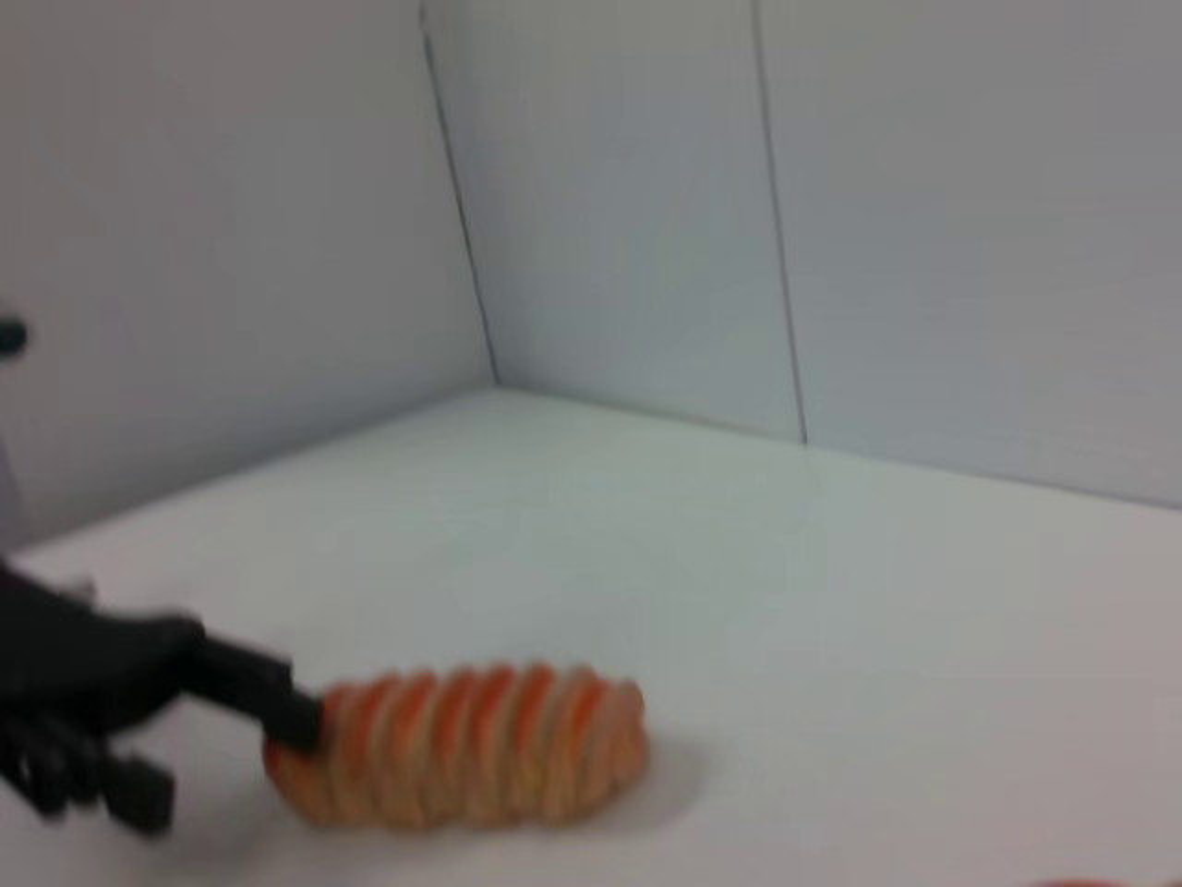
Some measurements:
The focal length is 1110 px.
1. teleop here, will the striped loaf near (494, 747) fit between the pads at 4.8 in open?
Yes.
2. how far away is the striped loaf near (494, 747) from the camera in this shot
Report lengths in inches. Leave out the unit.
15.4
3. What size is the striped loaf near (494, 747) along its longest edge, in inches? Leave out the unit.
5.7
